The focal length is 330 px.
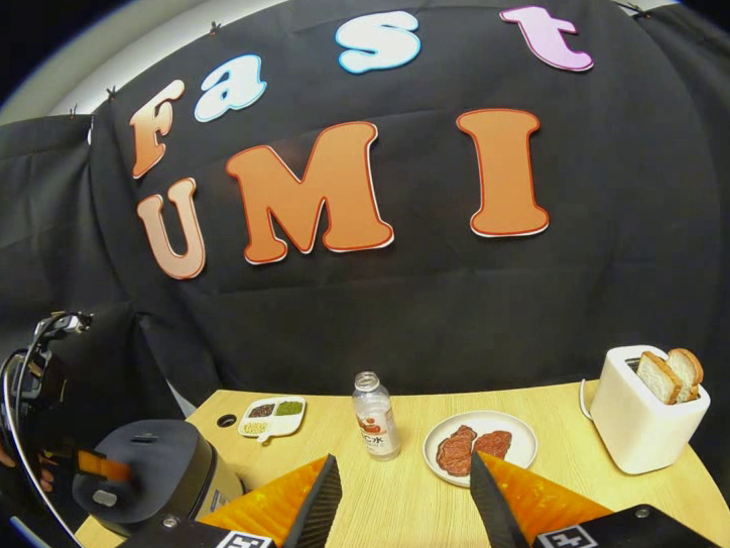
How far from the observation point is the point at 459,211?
0.59 metres

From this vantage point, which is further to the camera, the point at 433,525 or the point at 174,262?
the point at 174,262

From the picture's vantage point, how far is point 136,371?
920mm

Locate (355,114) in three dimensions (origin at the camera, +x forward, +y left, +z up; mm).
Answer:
(584, 28, 371)

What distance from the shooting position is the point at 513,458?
40.8cm

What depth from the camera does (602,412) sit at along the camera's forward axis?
40.0 cm

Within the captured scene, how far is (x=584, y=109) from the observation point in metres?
0.47

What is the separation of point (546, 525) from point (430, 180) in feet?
2.00

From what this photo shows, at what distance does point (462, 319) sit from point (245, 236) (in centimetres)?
53.3

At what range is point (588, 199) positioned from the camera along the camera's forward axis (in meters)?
0.51

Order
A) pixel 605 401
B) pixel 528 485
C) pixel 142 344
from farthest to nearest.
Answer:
pixel 142 344
pixel 605 401
pixel 528 485

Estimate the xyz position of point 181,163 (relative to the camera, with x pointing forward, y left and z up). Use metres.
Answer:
(0.708, 0.486, 0.344)

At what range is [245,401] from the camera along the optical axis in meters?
0.78

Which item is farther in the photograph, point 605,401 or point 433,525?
point 605,401

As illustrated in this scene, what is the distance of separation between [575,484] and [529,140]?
27.29 inches

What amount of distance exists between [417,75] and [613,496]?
91.1cm

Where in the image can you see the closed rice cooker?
(155, 465)

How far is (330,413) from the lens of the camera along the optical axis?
67.5 centimetres

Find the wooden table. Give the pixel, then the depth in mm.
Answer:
(408,540), 291 mm
